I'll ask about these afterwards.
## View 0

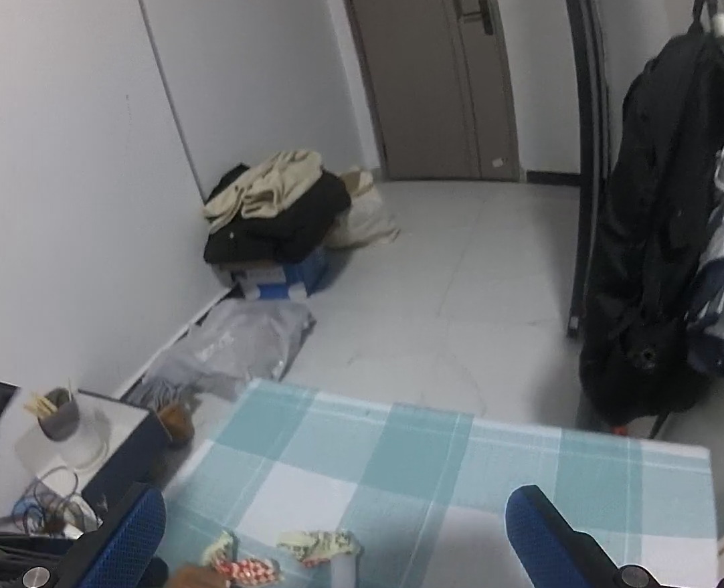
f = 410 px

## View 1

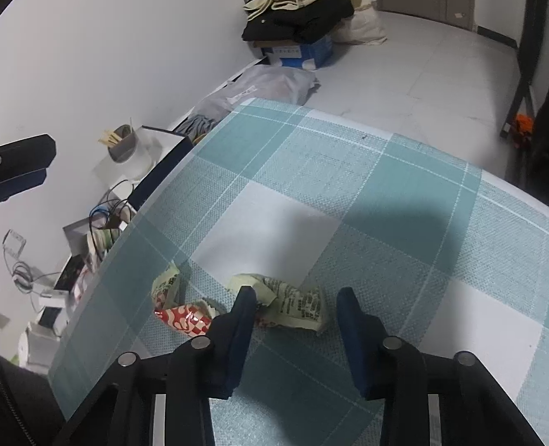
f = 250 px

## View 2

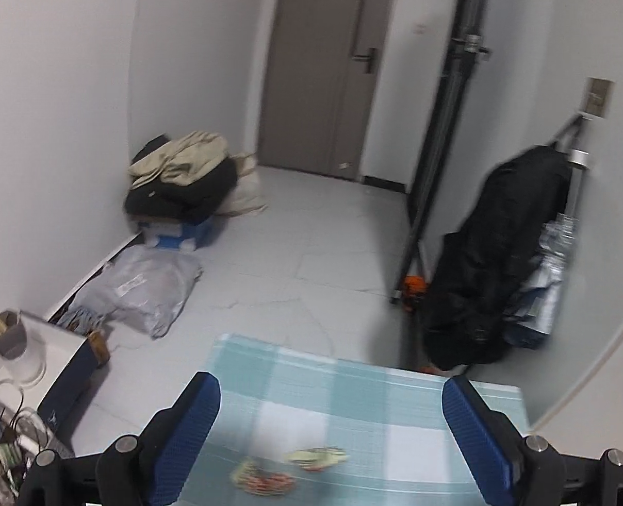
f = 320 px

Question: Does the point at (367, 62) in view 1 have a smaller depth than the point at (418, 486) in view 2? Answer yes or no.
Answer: no

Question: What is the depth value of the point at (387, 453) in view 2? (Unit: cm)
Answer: ~28.3cm

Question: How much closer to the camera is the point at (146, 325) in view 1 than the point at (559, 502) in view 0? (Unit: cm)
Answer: 8.6cm

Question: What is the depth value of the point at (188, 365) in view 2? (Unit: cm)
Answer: ~82.2cm

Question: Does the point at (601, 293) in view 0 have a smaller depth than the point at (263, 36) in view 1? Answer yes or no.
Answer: yes

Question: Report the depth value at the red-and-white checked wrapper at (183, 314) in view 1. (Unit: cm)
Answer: ~12.4cm

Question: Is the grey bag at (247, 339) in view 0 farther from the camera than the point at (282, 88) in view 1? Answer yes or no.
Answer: yes

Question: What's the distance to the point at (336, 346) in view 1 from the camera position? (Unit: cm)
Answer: ~11.3cm

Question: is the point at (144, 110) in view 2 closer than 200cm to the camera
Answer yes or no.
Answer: yes

